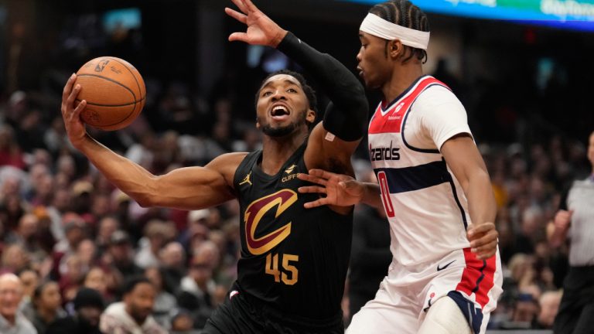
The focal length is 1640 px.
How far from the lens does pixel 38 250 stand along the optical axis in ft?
58.8

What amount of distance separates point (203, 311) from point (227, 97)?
37.8 ft

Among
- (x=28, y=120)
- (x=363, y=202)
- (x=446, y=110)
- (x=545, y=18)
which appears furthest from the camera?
(x=545, y=18)

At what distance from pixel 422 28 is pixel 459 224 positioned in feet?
3.50

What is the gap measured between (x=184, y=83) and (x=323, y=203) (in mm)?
20229

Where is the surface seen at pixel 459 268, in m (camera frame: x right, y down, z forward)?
(0.77, 0.48, 7.75)

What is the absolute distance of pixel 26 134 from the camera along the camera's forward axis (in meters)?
22.1

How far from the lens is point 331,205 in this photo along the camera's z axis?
8.80 metres

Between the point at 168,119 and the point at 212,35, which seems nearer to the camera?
the point at 168,119

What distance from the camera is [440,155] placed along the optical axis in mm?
7740

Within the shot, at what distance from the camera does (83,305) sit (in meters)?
14.2

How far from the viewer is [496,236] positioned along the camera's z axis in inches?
271

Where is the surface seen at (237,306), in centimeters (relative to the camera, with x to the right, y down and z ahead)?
(-32, 76, 888)

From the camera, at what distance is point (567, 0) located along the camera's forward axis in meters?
26.1

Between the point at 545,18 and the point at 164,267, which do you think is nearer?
the point at 164,267

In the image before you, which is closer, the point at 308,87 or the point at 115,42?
the point at 308,87

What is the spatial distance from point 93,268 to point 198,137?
8.88 m

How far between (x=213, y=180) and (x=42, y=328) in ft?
18.1

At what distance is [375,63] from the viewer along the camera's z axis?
8211 millimetres

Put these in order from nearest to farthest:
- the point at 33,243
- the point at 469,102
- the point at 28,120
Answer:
the point at 33,243 → the point at 28,120 → the point at 469,102

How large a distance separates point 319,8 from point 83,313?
40.1 ft

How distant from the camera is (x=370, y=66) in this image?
26.9 feet

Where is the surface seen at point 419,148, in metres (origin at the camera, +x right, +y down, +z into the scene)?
(0.58, -0.09, 7.77)
